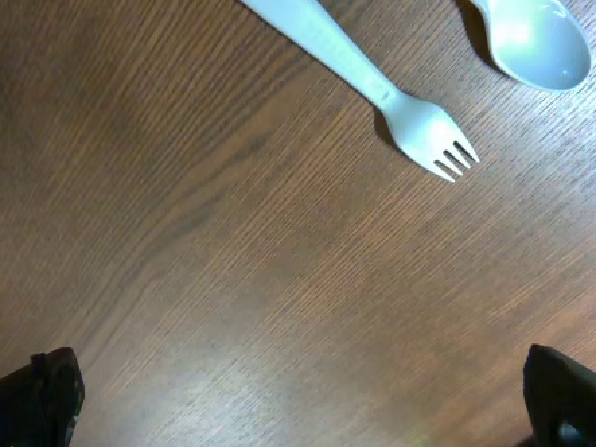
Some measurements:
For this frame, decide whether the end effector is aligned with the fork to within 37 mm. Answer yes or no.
No.

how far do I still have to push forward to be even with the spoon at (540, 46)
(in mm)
Around 129 mm.

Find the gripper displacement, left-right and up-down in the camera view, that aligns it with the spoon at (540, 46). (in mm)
Right: 106 mm, then up: 59 mm.

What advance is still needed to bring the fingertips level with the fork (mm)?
Around 128 mm.

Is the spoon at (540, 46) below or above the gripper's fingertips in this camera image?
Above.

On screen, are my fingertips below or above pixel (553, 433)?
Above.

